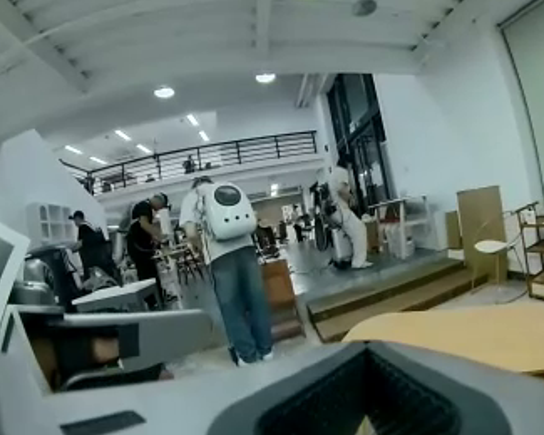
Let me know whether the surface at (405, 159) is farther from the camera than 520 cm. no
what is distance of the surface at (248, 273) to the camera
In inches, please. 71.9 in
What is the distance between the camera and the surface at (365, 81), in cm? 399.8 cm
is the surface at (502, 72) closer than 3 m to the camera yes
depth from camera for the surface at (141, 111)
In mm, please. 4459 mm
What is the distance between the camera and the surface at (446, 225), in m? 2.569 m
